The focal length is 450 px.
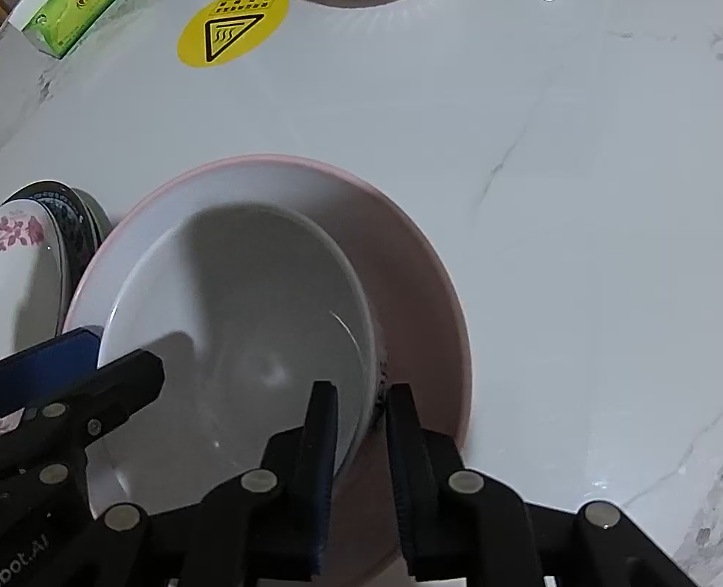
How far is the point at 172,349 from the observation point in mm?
164

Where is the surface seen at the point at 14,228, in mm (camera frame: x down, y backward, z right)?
(-45, -255, -256)

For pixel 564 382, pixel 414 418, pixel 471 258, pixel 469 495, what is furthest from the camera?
pixel 471 258

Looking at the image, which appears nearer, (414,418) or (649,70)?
(414,418)

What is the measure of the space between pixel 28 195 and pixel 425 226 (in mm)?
279

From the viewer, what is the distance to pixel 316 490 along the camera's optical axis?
3.08 inches

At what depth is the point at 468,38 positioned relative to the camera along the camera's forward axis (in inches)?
9.50

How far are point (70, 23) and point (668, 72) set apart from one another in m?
0.545

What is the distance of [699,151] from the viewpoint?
0.623 feet

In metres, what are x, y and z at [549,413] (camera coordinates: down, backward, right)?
(0.053, -0.180, 0.083)

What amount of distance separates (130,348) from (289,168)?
0.303 feet

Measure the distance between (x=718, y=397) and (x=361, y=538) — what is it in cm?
17.8

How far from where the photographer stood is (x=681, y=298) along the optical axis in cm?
17.6

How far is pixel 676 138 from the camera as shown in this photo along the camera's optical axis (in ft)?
0.640

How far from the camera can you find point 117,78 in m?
0.314

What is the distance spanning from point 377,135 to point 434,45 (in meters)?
0.077

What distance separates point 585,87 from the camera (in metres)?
0.215

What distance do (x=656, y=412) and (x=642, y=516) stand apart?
49 mm

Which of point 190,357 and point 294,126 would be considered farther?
point 294,126

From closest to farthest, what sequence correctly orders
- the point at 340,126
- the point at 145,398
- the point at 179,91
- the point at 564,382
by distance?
the point at 145,398 → the point at 564,382 → the point at 340,126 → the point at 179,91

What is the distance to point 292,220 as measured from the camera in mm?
138

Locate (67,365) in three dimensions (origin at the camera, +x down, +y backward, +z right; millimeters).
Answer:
(28, -139, -109)

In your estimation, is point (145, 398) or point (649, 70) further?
point (649, 70)
